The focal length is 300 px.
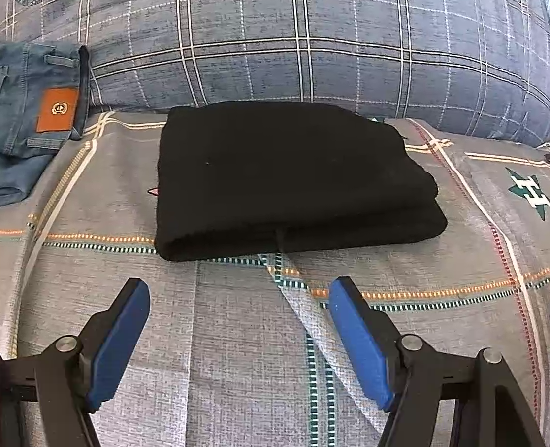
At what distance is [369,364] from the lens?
7.7 cm

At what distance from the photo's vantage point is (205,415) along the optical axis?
0.463ft

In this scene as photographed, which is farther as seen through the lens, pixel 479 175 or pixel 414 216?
pixel 479 175

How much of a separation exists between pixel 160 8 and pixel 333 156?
13.05 inches

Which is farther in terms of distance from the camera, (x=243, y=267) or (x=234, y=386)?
(x=243, y=267)

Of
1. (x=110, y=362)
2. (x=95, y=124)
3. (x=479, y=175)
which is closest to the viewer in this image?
(x=110, y=362)

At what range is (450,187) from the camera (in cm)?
28.7

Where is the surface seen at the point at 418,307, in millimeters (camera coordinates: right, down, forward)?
(105, 62, 197)

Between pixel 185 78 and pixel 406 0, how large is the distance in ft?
1.17

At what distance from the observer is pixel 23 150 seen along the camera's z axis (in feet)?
0.90

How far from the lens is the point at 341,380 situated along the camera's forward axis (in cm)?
15.8

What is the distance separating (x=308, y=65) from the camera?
0.38 metres

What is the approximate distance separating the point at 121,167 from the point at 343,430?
0.30 meters

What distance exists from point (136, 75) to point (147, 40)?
0.179 ft

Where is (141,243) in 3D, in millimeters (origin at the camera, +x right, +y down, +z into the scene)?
(-102, 16, 215)

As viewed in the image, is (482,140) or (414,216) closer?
(414,216)

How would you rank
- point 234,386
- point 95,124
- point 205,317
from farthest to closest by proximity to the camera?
1. point 95,124
2. point 205,317
3. point 234,386

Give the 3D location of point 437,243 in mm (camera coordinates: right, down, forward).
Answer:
(142, 19, 236)

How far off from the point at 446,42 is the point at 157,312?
52.0 cm

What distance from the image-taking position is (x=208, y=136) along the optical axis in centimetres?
22.3

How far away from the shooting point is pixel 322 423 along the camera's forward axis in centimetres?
14.2

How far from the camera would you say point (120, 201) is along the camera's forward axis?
24.4 centimetres

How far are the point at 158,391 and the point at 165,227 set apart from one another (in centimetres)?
10.1
